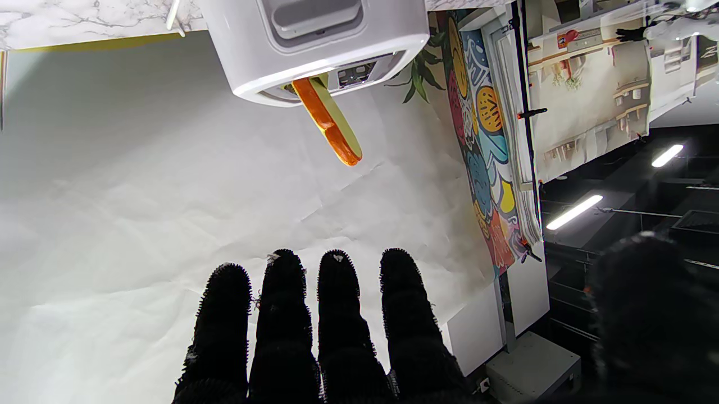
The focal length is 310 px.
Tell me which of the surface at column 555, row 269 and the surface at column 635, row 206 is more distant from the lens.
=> the surface at column 635, row 206
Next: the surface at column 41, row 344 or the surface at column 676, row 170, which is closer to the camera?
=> the surface at column 41, row 344
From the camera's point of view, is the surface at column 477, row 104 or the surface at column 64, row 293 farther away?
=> the surface at column 477, row 104
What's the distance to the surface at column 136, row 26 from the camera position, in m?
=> 0.43 meters
